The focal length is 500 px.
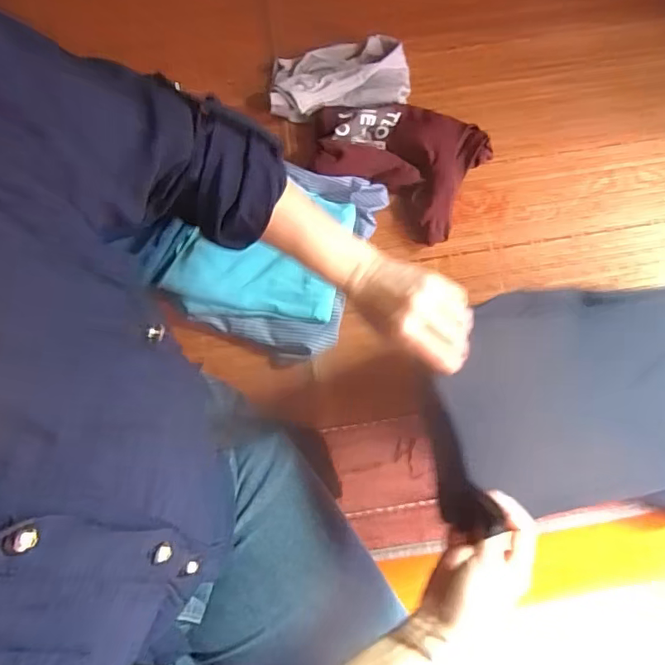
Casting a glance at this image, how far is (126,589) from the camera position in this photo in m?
0.25

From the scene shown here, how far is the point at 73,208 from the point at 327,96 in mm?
543

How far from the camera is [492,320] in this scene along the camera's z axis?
0.51m

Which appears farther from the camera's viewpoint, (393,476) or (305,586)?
(393,476)

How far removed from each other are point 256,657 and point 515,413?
0.34m

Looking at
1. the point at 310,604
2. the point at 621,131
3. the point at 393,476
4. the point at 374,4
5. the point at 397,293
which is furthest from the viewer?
the point at 374,4

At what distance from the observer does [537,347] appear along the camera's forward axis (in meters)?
0.52

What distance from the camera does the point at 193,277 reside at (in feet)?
2.16

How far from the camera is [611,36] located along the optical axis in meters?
0.73

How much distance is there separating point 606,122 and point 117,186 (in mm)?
703

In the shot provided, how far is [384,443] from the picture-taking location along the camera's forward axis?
2.035 feet

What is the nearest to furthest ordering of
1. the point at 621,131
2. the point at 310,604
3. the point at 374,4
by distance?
the point at 310,604 → the point at 621,131 → the point at 374,4

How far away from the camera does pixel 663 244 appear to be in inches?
24.90

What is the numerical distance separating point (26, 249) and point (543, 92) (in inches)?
29.91

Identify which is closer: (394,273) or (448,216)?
(394,273)

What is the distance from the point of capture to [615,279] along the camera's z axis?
0.63 m

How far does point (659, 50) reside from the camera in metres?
0.71

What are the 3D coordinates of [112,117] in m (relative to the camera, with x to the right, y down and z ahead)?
(-0.130, -0.131, 0.313)

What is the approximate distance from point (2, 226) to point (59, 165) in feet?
0.18

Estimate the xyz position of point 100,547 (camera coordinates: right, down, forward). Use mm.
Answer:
(-99, 93, 240)

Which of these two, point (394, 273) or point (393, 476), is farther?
point (393, 476)

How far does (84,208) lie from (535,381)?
44.1 cm

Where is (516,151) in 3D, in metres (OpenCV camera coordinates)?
(0.279, -0.272, 0.702)
